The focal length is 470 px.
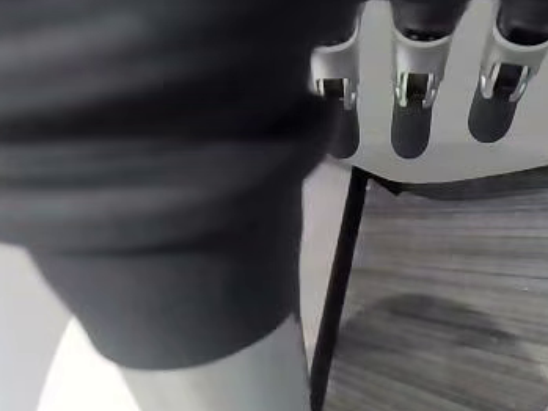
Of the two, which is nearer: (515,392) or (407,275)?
(515,392)

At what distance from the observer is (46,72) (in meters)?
0.051

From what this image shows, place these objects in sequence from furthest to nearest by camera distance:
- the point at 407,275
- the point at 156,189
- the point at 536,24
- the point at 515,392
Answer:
the point at 407,275 → the point at 515,392 → the point at 536,24 → the point at 156,189

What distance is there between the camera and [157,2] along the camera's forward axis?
0.158 feet

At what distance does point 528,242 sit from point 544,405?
0.257 metres

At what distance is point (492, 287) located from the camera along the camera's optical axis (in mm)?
744

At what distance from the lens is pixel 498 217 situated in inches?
30.71

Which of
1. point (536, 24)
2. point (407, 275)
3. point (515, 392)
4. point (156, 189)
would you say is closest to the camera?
point (156, 189)

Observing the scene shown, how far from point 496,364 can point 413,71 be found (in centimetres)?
68.1

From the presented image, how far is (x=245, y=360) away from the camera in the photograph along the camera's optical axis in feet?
0.213

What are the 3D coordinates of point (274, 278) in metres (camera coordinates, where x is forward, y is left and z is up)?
(0.062, 0.000, -0.010)

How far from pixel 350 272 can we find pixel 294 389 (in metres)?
1.023

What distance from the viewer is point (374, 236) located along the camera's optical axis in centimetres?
104.9

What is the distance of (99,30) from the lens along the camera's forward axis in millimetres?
49

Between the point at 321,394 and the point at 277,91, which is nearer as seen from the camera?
the point at 277,91

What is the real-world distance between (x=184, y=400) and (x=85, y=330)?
0.016 meters

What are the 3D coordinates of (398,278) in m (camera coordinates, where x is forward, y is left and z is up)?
(0.938, -0.253, -0.148)

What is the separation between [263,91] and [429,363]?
0.848 m

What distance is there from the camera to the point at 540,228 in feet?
2.316

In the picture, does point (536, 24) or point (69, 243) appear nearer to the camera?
point (69, 243)

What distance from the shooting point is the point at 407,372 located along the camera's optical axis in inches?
32.81

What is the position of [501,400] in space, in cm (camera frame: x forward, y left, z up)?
(65.9, -35.0, -30.1)
